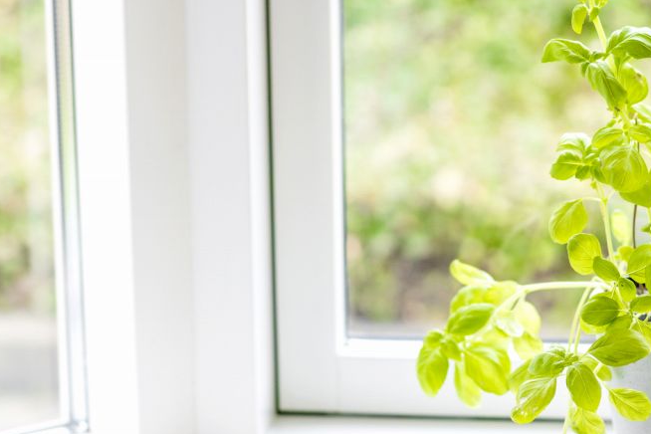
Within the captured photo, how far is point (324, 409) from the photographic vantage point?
1.32 meters

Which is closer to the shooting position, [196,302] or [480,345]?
[480,345]

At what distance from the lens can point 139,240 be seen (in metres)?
1.21

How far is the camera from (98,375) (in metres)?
1.26

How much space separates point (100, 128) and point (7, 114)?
153mm

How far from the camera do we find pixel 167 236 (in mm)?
1223

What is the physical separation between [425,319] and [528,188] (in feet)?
0.63

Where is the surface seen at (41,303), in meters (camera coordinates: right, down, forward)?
(-0.31, 0.09, 1.33)

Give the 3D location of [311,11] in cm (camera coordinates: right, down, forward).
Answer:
(-2, -22, 125)

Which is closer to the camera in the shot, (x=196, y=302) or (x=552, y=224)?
(x=552, y=224)

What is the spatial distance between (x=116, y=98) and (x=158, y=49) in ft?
0.21

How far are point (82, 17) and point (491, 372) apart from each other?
1.84 ft

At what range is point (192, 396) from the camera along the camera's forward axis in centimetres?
126

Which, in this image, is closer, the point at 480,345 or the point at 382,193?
the point at 480,345

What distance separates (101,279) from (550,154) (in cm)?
50

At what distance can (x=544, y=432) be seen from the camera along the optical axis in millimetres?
1242

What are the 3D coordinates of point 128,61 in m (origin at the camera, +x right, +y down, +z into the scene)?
(-0.19, -0.16, 1.18)

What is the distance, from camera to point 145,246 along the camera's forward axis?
121cm

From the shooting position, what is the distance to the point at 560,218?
0.96m

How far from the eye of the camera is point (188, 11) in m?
1.20

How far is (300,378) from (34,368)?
0.96ft
